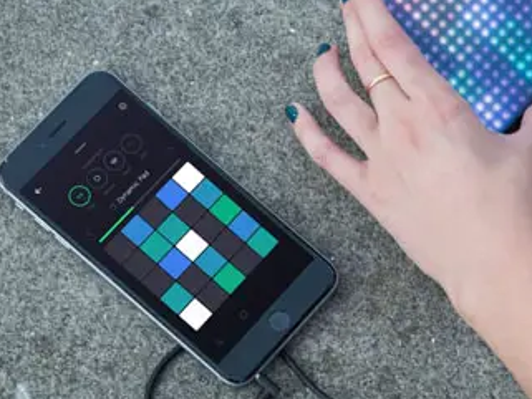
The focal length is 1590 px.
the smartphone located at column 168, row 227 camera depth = 33 inches
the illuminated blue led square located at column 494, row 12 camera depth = 33 inches
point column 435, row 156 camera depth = 32 inches
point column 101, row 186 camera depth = 33 inches
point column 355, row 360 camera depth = 34 inches
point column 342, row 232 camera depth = 34 inches
